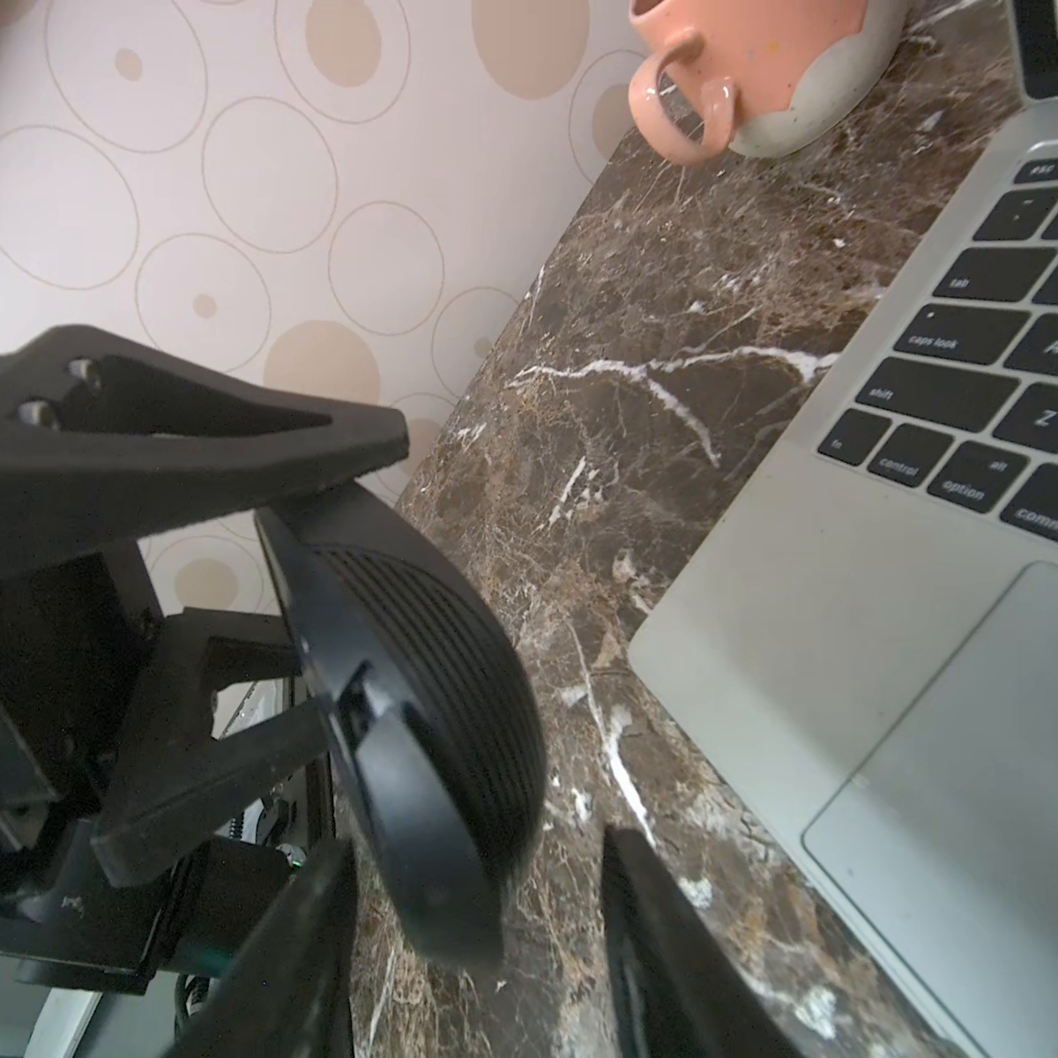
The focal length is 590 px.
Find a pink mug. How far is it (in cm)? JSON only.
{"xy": [733, 83], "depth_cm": 25.9}
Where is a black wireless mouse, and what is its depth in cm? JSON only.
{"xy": [424, 733], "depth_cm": 8.1}
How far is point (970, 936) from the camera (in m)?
0.119
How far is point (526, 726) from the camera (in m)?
0.090
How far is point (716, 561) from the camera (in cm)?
20.7
